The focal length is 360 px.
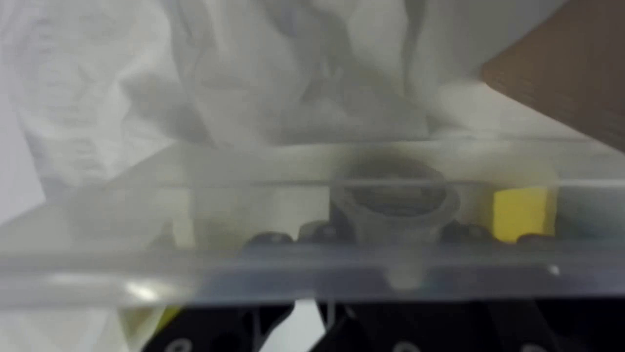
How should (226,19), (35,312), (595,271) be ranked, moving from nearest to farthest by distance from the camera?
(595,271) < (226,19) < (35,312)

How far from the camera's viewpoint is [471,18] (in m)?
0.141

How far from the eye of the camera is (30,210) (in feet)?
0.580

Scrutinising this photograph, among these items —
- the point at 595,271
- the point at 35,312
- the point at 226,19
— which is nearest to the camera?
the point at 595,271

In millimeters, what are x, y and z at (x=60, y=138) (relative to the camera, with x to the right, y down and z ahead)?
(-115, -18, 163)

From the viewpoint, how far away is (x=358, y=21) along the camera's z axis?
0.141 metres

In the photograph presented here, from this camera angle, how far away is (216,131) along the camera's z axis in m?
0.160

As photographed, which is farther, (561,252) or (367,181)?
(367,181)

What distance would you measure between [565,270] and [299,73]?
11.7 cm

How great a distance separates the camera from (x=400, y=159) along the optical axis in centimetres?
16.2

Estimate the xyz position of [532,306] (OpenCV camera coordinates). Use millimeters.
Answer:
(53, 31, 86)

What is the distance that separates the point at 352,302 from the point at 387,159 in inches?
3.40

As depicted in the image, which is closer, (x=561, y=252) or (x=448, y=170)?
(x=561, y=252)

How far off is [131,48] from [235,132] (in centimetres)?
5.2

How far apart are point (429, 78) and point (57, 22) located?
5.90 inches

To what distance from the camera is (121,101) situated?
0.154m

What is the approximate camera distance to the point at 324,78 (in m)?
0.150

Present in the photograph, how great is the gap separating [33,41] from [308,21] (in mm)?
110

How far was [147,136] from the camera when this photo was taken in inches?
6.36

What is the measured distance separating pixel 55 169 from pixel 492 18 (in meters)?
0.203

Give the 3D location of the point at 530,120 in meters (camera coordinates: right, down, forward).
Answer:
(0.096, -0.026, 0.160)

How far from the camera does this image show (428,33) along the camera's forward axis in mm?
143
